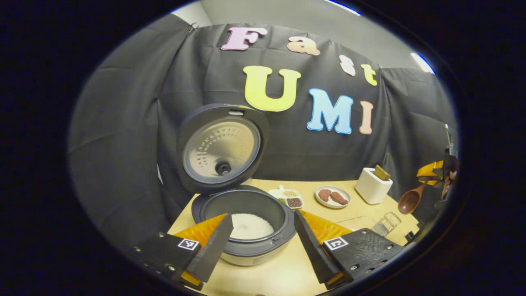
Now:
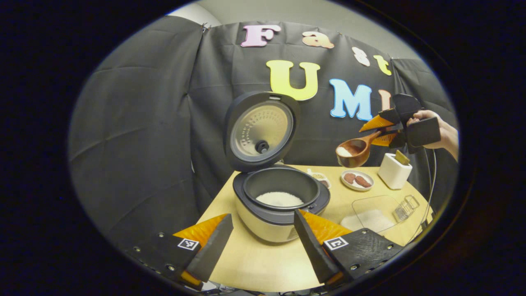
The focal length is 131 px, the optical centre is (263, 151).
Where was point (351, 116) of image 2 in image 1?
[329, 129]
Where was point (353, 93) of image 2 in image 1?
[333, 104]
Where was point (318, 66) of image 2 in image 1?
[299, 74]
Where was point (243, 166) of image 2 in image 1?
[201, 188]
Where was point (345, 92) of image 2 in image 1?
[325, 103]
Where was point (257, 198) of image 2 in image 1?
hidden
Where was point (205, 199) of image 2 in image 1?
[175, 212]
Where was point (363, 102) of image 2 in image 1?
[343, 114]
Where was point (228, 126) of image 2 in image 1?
[180, 145]
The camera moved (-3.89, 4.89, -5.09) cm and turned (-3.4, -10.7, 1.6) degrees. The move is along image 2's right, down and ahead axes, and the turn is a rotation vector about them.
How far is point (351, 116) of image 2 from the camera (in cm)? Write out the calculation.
Same point in image 1: (329, 129)
Lens distortion: too large to triangulate
Depth ≈ 72.4 cm
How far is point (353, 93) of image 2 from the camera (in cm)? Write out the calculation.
Same point in image 1: (333, 104)
Lens distortion: too large to triangulate
Depth ≈ 66.9 cm
